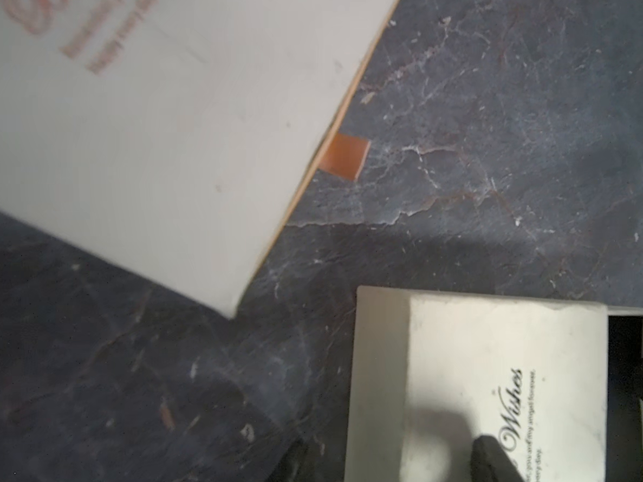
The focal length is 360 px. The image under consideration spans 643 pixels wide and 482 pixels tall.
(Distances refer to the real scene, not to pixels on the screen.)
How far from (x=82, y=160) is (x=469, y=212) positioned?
0.385ft

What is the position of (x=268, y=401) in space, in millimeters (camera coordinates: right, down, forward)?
(-14, 44, 109)

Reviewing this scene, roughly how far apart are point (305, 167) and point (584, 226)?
0.488 feet

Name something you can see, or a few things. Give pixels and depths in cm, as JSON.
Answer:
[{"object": "larger cream box", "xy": [117, 99], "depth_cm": 7.2}]

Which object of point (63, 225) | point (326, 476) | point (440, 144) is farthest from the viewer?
point (440, 144)

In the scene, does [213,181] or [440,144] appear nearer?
[213,181]

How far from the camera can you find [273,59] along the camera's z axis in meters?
0.081

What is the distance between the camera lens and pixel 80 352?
9.9cm

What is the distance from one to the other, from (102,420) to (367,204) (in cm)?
9.0

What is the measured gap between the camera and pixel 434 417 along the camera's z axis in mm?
84

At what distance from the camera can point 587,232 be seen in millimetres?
155

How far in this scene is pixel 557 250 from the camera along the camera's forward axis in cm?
14.9

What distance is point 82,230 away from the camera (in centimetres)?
6.9

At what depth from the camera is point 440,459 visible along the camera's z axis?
0.275ft

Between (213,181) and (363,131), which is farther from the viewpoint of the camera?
(363,131)

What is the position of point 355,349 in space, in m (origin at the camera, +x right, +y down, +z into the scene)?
(0.012, 0.033, 0.115)

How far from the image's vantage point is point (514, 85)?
14.7 centimetres

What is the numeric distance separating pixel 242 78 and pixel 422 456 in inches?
3.49
